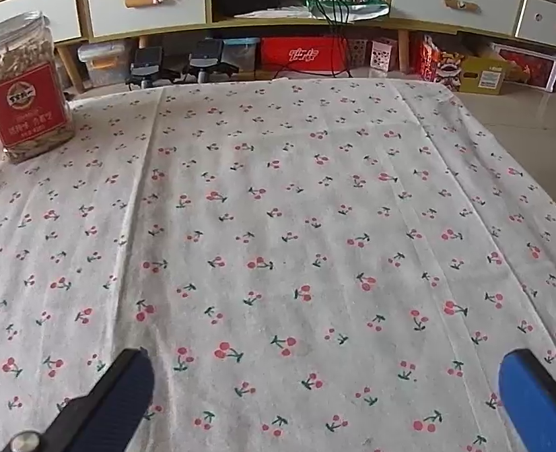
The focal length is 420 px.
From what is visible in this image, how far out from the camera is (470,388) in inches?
8.78

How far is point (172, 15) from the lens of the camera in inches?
42.80

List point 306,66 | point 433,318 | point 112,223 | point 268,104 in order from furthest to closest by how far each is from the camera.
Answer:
1. point 306,66
2. point 268,104
3. point 112,223
4. point 433,318

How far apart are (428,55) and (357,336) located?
123.1 centimetres

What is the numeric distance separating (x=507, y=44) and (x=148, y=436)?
1577 millimetres

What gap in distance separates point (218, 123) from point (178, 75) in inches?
34.16

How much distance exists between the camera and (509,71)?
4.267ft

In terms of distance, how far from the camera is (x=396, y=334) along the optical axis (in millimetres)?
257

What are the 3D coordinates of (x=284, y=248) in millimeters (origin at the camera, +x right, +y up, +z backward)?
(5, -17, -314)

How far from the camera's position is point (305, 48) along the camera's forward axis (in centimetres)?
124.9

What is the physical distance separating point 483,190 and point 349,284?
0.179 m

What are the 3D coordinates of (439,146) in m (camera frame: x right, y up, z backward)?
(0.171, 0.086, -0.412)

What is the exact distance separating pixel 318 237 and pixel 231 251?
0.067 metres

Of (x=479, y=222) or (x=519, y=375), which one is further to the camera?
(x=479, y=222)

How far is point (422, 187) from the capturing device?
36.5 centimetres

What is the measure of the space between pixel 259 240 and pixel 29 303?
0.620ft

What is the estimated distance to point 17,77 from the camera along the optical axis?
13.64 inches

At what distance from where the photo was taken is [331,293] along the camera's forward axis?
283 mm

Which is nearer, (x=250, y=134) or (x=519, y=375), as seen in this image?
(x=519, y=375)

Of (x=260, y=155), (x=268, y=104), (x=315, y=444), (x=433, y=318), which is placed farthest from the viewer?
(x=268, y=104)

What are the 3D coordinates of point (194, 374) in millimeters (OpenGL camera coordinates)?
(-53, -90, -240)

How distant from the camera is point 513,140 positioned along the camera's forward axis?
1.039 metres

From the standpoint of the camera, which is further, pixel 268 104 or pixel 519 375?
pixel 268 104
